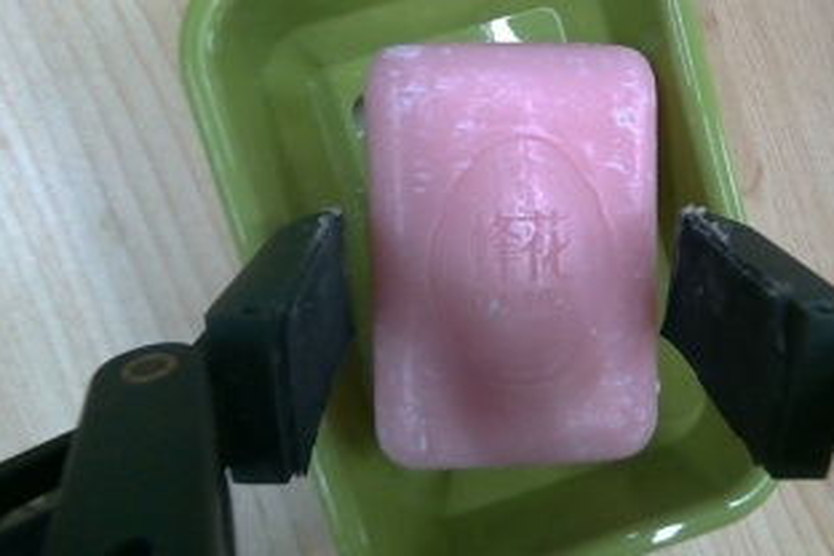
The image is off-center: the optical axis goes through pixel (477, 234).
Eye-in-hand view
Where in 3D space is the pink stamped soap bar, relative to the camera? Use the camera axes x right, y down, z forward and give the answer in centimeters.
(0.5, 0.2, 8.2)
